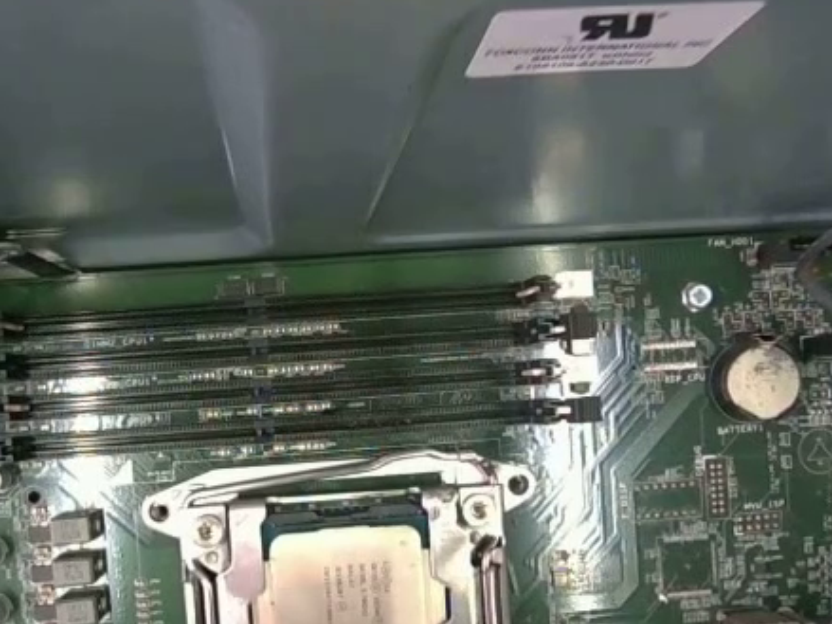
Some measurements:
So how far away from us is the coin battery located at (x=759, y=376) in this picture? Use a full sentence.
The camera is separated from the coin battery located at (x=759, y=376) by 19.8 centimetres.
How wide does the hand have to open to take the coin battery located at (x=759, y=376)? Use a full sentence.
For the coin battery located at (x=759, y=376), the width is 2.3 centimetres.
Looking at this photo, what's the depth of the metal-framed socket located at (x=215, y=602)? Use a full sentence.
In camera coordinates, the metal-framed socket located at (x=215, y=602) has a depth of 19.3 centimetres.
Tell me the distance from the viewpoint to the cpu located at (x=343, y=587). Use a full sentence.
The cpu located at (x=343, y=587) has a depth from the camera of 19.2 centimetres.
